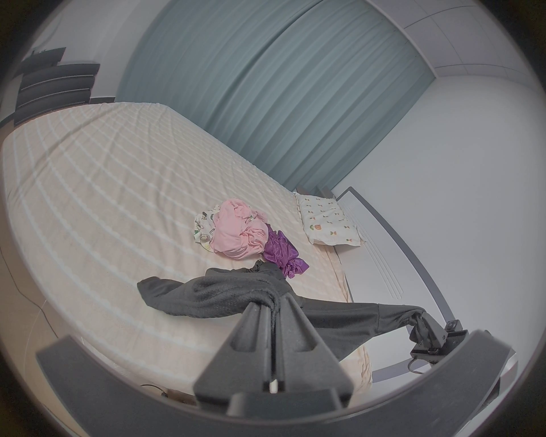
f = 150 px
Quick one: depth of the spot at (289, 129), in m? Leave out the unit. 1.41
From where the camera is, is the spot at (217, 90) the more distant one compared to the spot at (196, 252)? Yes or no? Yes
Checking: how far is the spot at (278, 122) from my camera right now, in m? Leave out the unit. 1.38
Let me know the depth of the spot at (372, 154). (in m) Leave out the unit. 1.37
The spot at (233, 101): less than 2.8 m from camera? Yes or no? Yes
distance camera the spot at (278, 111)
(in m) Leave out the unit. 1.32
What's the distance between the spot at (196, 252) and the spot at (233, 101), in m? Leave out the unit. 1.59
